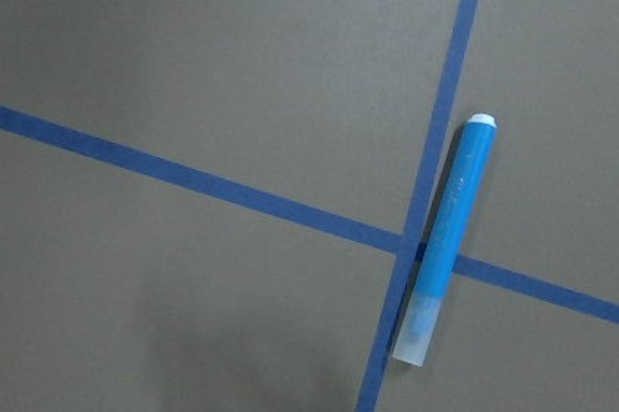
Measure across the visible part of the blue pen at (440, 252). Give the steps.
Physical span: about 12.4 cm
Edges: (406, 361), (484, 115)
Apparent span = sqrt((484 - 406)^2 + (361 - 115)^2) = 258 px
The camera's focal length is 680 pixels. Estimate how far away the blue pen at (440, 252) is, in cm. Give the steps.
Distance from the camera = focal length * physical span / apparent span = 680 * 12.4 / 258 = 32.7 cm
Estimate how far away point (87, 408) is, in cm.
29.5
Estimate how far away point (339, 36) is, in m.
0.327
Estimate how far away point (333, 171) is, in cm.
32.4
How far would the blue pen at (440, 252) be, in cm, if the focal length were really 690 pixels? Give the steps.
Distance from the camera = focal length * physical span / apparent span = 690 * 12.4 / 258 = 33.2 cm
